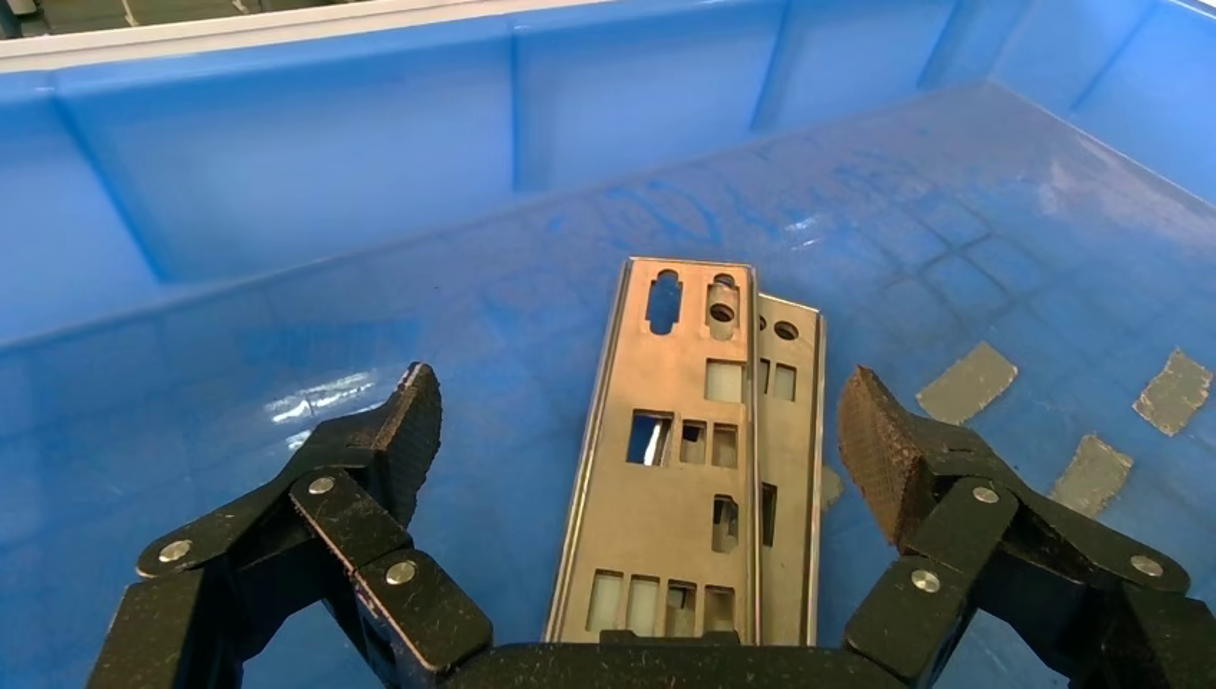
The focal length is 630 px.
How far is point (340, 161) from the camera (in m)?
0.23
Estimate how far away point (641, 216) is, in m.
0.29
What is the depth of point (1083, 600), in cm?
9.5
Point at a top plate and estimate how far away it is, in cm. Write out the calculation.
Location: (673, 474)
Endpoints: (584, 449), (753, 451)
Size in pixels = √((753 - 584)² + (451 - 449)²) = 169 px
Physical size ≈ 5.2 cm
Distance from the camera = focal length · physical size / size in pixels = 630 · 5.2 / 169 = 19.4 cm
